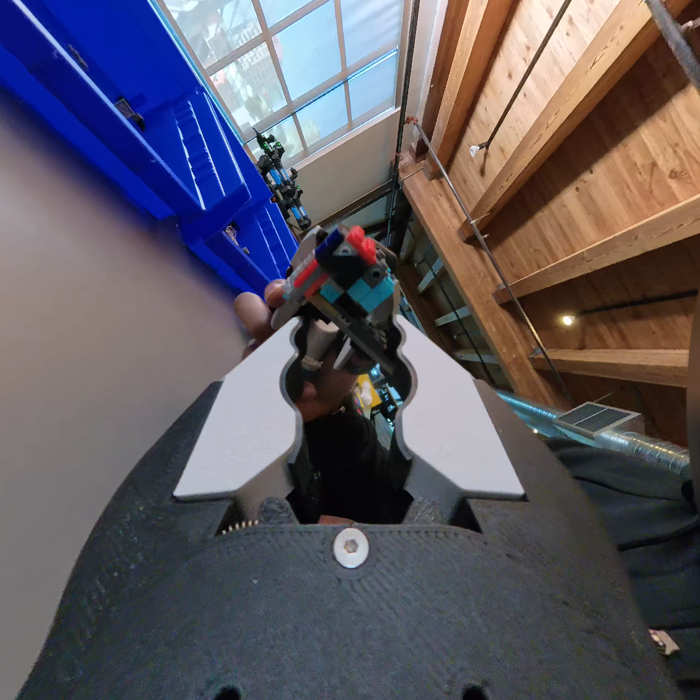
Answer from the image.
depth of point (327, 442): 31.6 cm
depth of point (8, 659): 9.0 cm
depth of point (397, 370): 10.6 cm
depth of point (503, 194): 347.7 cm
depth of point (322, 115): 360.7 cm
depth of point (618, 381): 349.6 cm
